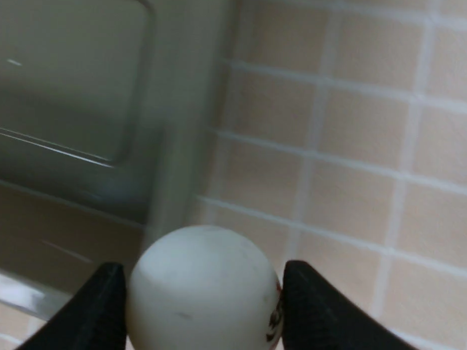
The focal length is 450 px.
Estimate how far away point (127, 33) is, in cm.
27.2
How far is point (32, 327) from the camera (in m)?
0.285
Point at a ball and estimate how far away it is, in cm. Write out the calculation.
Location: (204, 290)
Endpoints: (128, 287), (280, 287)
Apparent size = 280 - 128 = 152 px
Physical size: about 3.6 cm
Depth = focal length * physical size / apparent size = 450 * 3.6 / 152 = 10.7 cm
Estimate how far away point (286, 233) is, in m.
0.250
